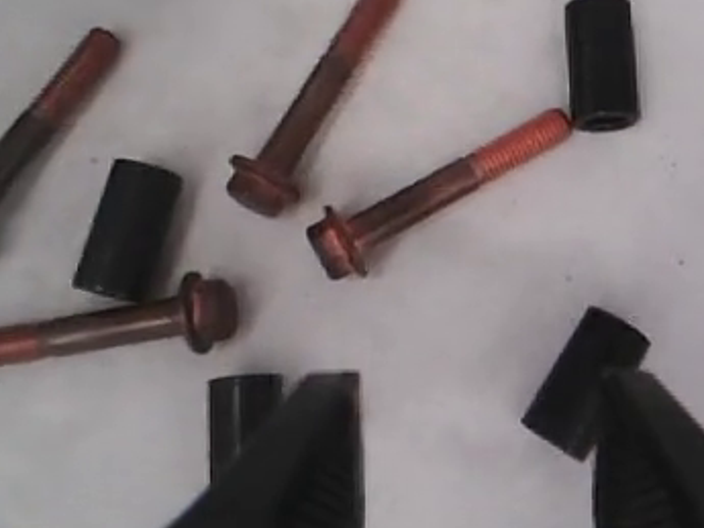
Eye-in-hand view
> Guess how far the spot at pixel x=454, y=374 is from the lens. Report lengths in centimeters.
25 centimeters.
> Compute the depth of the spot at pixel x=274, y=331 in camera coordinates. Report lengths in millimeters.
258 millimeters.
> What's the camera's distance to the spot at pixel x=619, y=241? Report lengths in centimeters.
25 centimeters.
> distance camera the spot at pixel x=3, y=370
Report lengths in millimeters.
266 millimeters.
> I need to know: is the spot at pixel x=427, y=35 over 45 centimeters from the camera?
No.
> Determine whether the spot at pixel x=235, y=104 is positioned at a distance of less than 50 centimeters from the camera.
Yes.
